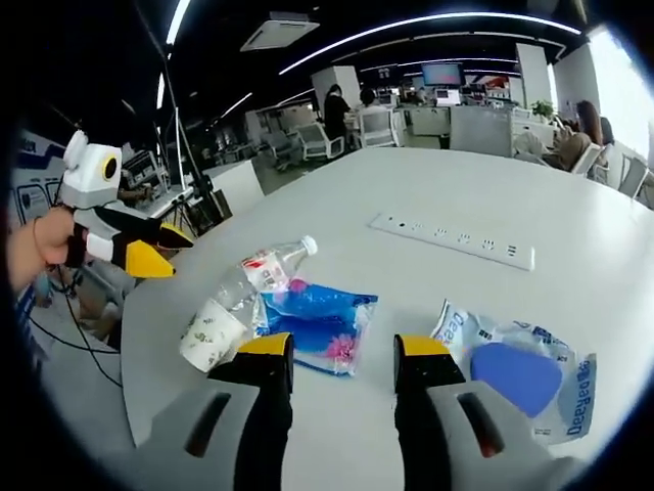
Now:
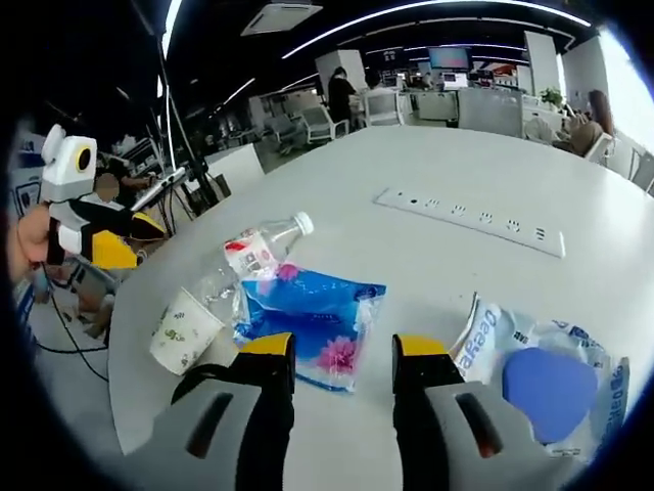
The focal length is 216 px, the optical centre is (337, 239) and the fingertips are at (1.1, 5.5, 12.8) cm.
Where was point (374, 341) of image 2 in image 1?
[370, 337]
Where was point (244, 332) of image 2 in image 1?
[264, 334]
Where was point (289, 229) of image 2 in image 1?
[297, 250]
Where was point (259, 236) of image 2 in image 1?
[272, 256]
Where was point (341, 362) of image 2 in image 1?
[344, 354]
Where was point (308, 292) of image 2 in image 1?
[315, 301]
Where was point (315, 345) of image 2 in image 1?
[323, 341]
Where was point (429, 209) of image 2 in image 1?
[415, 232]
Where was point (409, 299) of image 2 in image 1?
[397, 305]
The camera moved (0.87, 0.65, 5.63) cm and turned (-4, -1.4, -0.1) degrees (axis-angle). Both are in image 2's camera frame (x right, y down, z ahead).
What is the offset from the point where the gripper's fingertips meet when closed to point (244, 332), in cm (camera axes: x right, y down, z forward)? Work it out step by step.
Same point in image 1: (264, 334)
Lens distortion: too large to triangulate
Estimated depth ~ 18.8 cm
Right of the camera ~ -9.3 cm
Down from the camera ~ 9.5 cm
From the fingertips = (right, down, depth) - fingertips = (-9.3, 9.5, 18.8) - (1.1, 5.5, 12.8) = (-10.4, 4.0, 6.0) cm
Would closing now pinch that exact spot? no
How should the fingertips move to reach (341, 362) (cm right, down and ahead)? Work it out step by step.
Same point in image 1: (344, 354)
Lens distortion: noticeable, but triangulation still works here
With the camera's turn undone = (344, 354) rotated by (4, 1.4, 0.1) degrees = (349, 335)
Parallax in y = 335 - 362 = -27 px
Pixels from centre = 335 - 239 = 96 px
Depth = (focal length * move down - pixels from centre * move ahead) / parallax = (216 * 0.65 - 96 * 5.63) / (-27) = (140.4 - 540.48) / (-27) = -400.08 / (-27) = 14.8 cm
Right of the camera ~ 0.3 cm
Down from the camera ~ 9.6 cm
From the fingertips = (right, down, depth) - fingertips = (0.3, 9.6, 14.8) - (1.1, 5.5, 12.8) = (-0.8, 4.1, 2.0) cm
Would closing now pinch that exact spot? no
